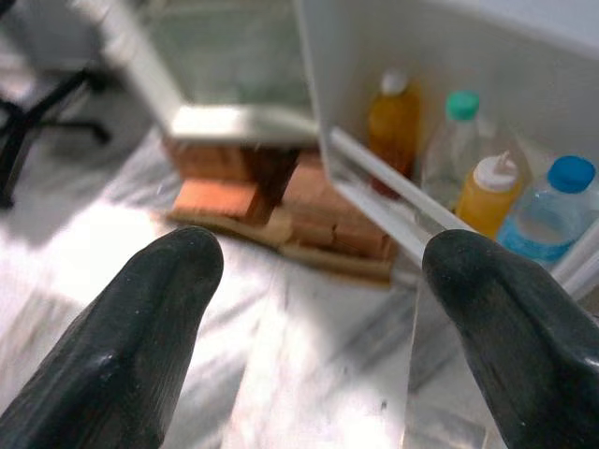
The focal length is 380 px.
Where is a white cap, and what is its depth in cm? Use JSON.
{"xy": [496, 173], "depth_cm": 38.9}
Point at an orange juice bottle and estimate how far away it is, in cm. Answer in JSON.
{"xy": [394, 117], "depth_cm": 46.3}
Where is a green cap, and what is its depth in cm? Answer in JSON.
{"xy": [462, 103], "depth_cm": 37.3}
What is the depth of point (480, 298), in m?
0.077
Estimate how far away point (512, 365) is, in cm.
6.7
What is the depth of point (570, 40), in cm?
24.9
